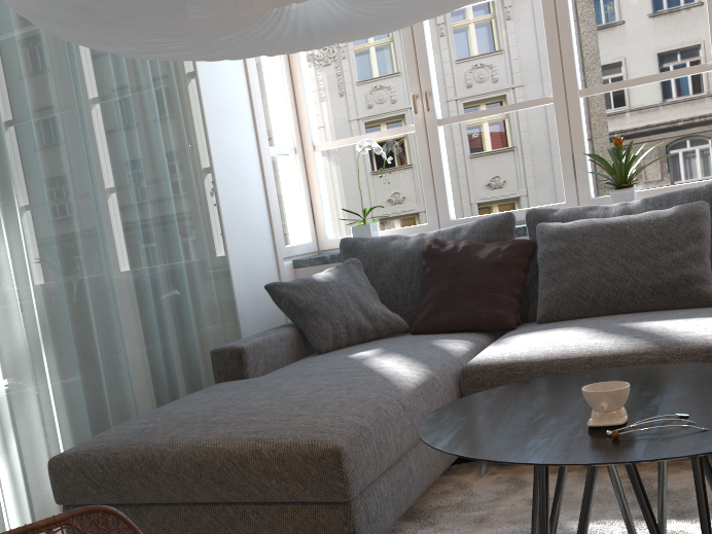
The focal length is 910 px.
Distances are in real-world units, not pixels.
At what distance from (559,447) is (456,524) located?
1096 mm

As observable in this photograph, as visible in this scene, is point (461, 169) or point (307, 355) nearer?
point (307, 355)

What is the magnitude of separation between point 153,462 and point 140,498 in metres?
0.12

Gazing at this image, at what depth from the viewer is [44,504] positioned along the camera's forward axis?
2819 millimetres

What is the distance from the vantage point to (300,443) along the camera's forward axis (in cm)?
229

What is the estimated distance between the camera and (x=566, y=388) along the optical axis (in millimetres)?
2177

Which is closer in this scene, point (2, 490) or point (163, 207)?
point (2, 490)

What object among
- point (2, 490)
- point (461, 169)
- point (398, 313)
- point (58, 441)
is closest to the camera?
point (2, 490)

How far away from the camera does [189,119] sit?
3.93 m

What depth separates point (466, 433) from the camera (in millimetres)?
1873

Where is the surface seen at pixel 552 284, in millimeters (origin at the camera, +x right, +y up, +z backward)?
(767, -72, -3630)

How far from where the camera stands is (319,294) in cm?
384

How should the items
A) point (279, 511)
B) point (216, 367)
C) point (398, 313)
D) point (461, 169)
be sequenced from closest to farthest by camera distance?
1. point (279, 511)
2. point (216, 367)
3. point (398, 313)
4. point (461, 169)

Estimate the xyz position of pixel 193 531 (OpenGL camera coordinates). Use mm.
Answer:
(-444, -724, -2424)

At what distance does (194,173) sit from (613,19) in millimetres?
58124

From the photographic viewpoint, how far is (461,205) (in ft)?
206

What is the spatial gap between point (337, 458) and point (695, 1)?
5862 cm

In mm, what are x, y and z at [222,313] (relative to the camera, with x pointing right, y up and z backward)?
(-586, -203, -3972)

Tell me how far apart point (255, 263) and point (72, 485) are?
6.22 feet

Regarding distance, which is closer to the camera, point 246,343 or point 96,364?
point 96,364

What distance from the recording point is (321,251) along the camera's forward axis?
4957 millimetres

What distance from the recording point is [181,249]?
374 centimetres

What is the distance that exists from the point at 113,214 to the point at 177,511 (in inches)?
52.2
